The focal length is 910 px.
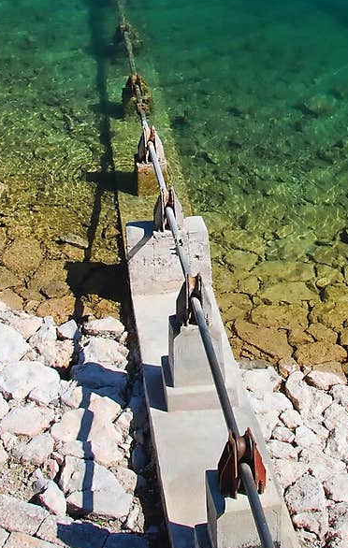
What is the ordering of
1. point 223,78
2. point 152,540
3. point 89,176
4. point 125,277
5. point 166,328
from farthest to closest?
point 223,78, point 89,176, point 125,277, point 166,328, point 152,540

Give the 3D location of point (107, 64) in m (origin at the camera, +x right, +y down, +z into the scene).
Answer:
(-1.15, -3.61, 15.66)

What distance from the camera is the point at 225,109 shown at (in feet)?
47.8

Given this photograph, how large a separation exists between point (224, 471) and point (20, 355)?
165 inches

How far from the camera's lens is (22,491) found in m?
8.02

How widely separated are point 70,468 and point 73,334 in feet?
7.09

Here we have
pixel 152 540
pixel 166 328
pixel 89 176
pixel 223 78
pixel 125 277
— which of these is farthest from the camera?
pixel 223 78

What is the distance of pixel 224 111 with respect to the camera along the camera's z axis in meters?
14.5

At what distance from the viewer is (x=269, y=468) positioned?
762cm

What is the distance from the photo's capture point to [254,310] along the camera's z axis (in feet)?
35.4

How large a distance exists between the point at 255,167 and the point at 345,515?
6.46 m

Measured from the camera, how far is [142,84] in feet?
48.3

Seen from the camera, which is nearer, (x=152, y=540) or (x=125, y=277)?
(x=152, y=540)

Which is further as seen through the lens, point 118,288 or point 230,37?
point 230,37

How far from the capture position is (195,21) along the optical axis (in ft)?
55.3

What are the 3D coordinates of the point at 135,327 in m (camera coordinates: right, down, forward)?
(-0.41, 0.56, 9.81)

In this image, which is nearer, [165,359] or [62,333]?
[165,359]

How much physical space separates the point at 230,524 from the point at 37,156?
8.24 metres

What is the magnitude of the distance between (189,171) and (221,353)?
18.2ft

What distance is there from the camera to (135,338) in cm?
981

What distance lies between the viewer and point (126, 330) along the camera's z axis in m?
10.0

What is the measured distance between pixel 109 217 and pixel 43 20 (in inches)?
251

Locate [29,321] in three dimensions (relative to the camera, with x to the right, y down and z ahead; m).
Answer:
(-1.59, 0.51, 10.29)
